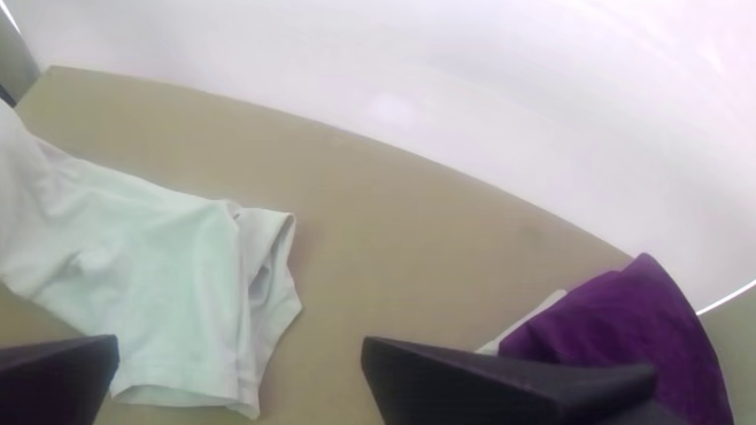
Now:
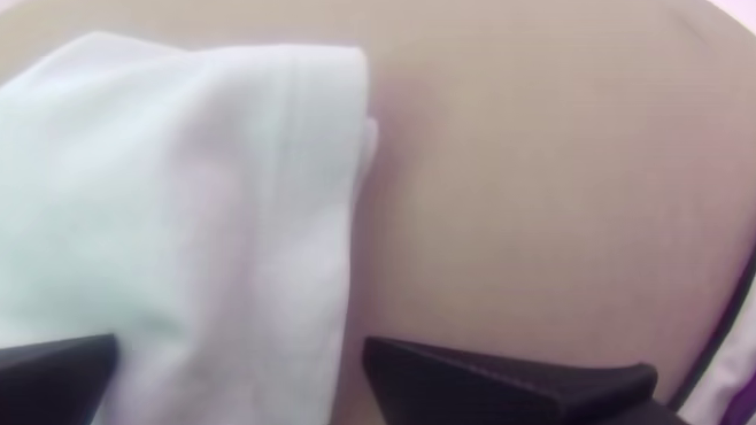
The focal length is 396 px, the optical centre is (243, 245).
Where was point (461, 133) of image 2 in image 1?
[409, 258]
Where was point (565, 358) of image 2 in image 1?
[430, 335]
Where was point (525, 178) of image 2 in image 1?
[426, 277]
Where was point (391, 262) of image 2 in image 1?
[377, 292]
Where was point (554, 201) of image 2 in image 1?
[435, 286]
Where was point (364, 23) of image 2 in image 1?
[388, 209]
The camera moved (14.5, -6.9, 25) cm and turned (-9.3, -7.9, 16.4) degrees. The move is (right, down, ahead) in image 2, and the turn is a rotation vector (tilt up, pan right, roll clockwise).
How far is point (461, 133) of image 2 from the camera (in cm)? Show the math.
In image 1: (409, 258)
Lens distortion: too large to triangulate
Depth by eye ≈ 12.3 cm
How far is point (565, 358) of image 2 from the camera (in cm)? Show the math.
In image 1: (430, 335)
Lens distortion: too large to triangulate
Depth by eye ≈ 9.6 cm
